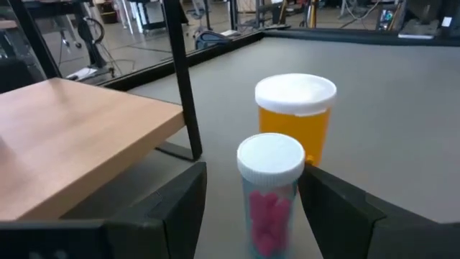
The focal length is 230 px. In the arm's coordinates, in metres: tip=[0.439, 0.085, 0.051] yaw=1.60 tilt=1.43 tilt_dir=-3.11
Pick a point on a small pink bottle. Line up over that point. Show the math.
Small pink bottle: at (269, 198)
Going straight down, the gripper lands at: (253, 172)
Offset right in the image ≈ 0.004 m
Offset up in the image ≈ -0.020 m
Image right, in the arm's axes = (cos(yaw), sin(yaw)) = (cos(1.60), sin(1.60)) = (-0.029, 1.000)
Image up, in the arm's axes = (-sin(yaw), cos(yaw)) = (-1.000, -0.029)
Move = offset right * image right + offset up * image up = 0.004 * (-0.029, 1.000) + (-0.020) * (-1.000, -0.029) = (0.020, 0.005) m
New position = tip + move = (0.439, 0.085) + (0.020, 0.005) = (0.459, 0.090) m
Length of the move = sqrt(0.020^2 + 0.005^2) = 0.021 m
Already lined up (within 0.02 m)? 0.021 >= 0.02, so no
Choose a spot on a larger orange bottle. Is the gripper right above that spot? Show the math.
Larger orange bottle: at (295, 118)
Going straight down, the gripper lands at: (253, 172)
Offset right in the image ≈ 0.023 m
Offset up in the image ≈ 0.022 m
Image right, in the arm's axes = (cos(yaw), sin(yaw)) = (cos(1.60), sin(1.60)) = (-0.029, 1.000)
Image up, in the arm's axes = (-sin(yaw), cos(yaw)) = (-1.000, -0.029)
Move = offset right * image right + offset up * image up = 0.023 * (-0.029, 1.000) + 0.022 * (-1.000, -0.029) = (-0.023, 0.022) m
New position = tip + move = (0.439, 0.085) + (-0.023, 0.022) = (0.416, 0.107) m
Length of the move = sqrt((-0.023)^2 + 0.022^2) = 0.032 m
Lined up (within 0.02 m)? 0.032 >= 0.02, so no
